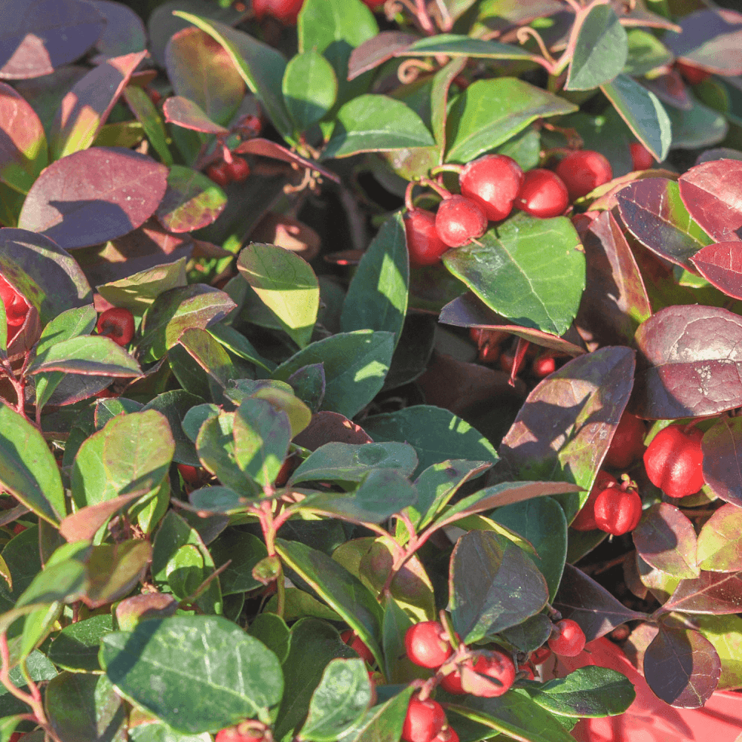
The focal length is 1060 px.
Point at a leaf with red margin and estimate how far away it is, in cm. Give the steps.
Position in the image: (571, 421)
Edge pixels: (533, 478), (620, 348)
Apparent size = √((620 - 533)² + (478 - 348)²) = 156 px
Actual size ≈ 2.3 cm
Depth = focal length · actual size / apparent size = 1060 · 2.3 / 156 = 15.6 cm
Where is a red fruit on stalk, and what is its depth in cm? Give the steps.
Position in the image: (675, 461)
Edge pixels: (674, 425), (677, 496)
Apparent size = √((677 - 674)² + (496 - 425)²) = 71 px
Actual size ≈ 1.0 cm
Depth = focal length · actual size / apparent size = 1060 · 1.0 / 71 = 14.9 cm
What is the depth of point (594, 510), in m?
0.159
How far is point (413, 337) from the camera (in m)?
0.179
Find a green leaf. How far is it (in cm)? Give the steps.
Position in the image: (194, 672)
Edge pixels: (100, 654), (283, 688)
Apparent size = √((283 - 100)² + (688 - 654)²) = 186 px
Actual size ≈ 2.1 cm
Depth = focal length · actual size / apparent size = 1060 · 2.1 / 186 = 12.0 cm
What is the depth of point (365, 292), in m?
0.171
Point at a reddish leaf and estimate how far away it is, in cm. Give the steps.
Position in the image: (94, 196)
Edge pixels: (18, 220), (167, 173)
Apparent size = √((167 - 18)² + (220 - 173)²) = 156 px
Actual size ≈ 2.4 cm
Depth = focal length · actual size / apparent size = 1060 · 2.4 / 156 = 16.3 cm
